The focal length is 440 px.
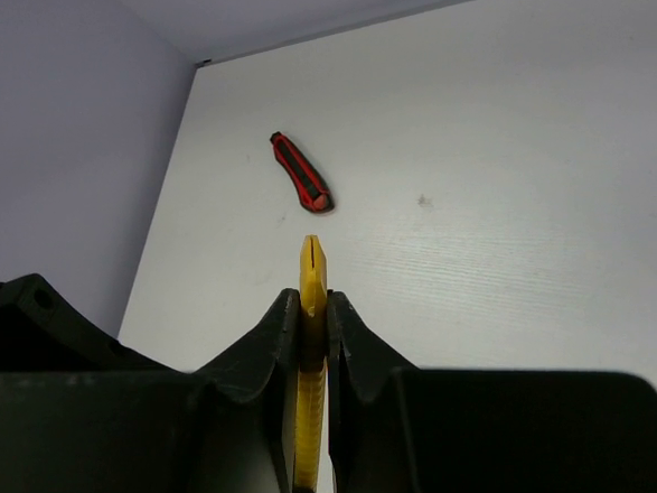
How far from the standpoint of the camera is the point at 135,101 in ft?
2.41

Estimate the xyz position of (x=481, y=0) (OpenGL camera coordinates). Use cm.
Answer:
(18.0, 28.9, -51.6)

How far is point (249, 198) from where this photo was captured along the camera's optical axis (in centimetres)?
62.6

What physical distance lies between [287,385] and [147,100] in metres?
0.78

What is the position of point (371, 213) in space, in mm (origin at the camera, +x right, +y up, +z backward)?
(49, 38, -514)

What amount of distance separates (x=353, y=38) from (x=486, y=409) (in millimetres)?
650

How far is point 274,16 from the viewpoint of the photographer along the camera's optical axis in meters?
0.65

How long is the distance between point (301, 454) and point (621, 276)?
13.24 inches

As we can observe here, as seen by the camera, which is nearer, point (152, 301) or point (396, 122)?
point (396, 122)

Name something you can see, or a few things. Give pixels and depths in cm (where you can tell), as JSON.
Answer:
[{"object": "yellow utility knife", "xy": [313, 266]}, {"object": "red utility knife", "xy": [300, 173], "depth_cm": 56.5}]

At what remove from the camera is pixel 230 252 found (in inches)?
24.29

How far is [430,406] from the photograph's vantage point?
1.32 inches

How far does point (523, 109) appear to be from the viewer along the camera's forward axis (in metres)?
0.45

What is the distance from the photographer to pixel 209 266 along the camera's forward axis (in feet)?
2.07

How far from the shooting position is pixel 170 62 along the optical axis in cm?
78.5

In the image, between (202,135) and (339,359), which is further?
(202,135)

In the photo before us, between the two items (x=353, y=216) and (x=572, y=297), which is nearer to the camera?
(x=572, y=297)

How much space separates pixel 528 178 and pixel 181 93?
2.107 feet
